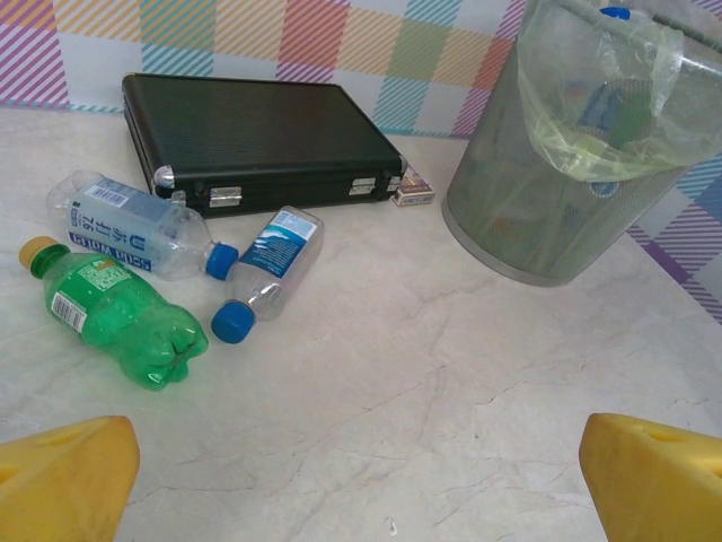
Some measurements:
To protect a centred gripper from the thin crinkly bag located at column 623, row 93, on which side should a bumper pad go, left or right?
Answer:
right
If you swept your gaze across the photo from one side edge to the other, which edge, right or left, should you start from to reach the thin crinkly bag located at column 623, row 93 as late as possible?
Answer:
left
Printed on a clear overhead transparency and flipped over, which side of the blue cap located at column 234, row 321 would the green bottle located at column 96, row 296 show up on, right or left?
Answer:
right
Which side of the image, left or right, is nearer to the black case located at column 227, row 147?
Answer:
left
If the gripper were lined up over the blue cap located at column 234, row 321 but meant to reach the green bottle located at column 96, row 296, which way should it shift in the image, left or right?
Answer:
left
